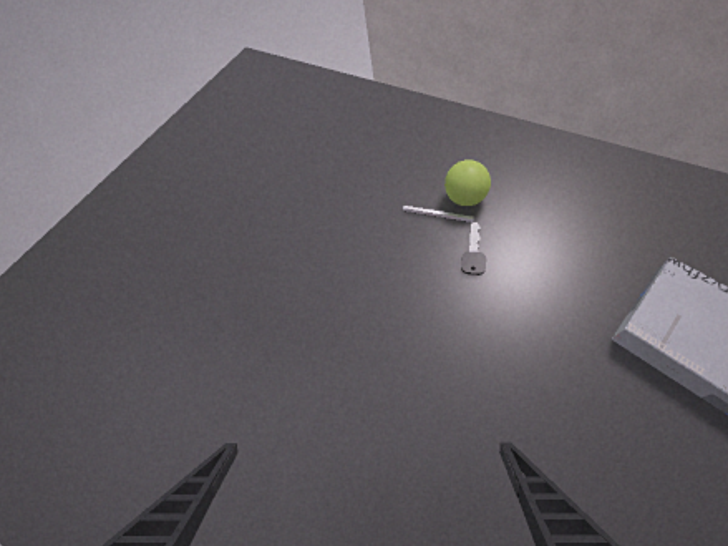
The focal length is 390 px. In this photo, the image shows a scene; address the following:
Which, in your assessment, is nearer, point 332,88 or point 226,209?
point 226,209

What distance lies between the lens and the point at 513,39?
672 millimetres

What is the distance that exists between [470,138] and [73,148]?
2.25 m

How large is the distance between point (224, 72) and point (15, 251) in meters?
1.74

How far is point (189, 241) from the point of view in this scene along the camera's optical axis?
15.93 inches

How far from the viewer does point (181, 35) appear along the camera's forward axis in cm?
236.9

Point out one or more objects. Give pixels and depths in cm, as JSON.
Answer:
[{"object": "ball", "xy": [468, 183], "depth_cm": 34.2}, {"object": "key", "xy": [473, 254], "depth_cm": 34.7}, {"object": "box", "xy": [727, 354], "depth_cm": 25.8}]

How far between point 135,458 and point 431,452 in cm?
22.4

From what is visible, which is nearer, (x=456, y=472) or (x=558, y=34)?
(x=456, y=472)

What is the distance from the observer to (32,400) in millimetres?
348

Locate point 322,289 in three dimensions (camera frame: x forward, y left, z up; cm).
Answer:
(35.7, 3.6, -1.4)

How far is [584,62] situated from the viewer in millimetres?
641

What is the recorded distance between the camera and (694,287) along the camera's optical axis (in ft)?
0.92

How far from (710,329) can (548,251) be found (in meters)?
0.13

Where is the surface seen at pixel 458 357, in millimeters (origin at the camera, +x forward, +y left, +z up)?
(310, -76, -67)

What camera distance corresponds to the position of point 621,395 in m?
0.28

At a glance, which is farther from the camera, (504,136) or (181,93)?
(181,93)

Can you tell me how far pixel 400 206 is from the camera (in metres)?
0.39
